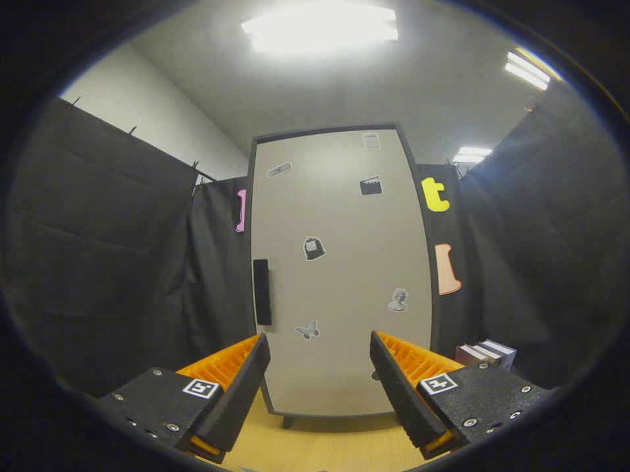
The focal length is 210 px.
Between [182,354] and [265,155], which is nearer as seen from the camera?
[265,155]

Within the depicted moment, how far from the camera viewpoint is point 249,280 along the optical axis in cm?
36.7

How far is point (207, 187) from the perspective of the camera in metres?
1.269

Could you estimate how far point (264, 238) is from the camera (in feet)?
1.256

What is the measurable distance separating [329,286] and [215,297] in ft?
3.234

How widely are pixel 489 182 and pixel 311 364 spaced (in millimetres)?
1160

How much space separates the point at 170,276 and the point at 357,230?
1.088 m

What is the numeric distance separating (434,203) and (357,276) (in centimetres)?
98.3

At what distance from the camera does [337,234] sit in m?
0.368

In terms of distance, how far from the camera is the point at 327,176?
400 millimetres

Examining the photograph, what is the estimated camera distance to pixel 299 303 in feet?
1.130

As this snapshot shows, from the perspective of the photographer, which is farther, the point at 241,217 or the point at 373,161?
the point at 241,217

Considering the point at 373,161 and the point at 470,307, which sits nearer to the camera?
the point at 373,161

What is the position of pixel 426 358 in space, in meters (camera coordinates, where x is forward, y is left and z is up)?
(0.085, -0.062, -0.079)

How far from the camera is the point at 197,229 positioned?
1.156m

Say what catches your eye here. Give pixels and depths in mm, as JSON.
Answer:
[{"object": "bust", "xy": [398, 299], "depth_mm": 325}, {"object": "butterfly", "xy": [308, 331], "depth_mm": 329}]

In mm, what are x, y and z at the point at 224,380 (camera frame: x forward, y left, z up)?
(77, 49, -87)

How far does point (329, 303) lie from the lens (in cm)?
33.9
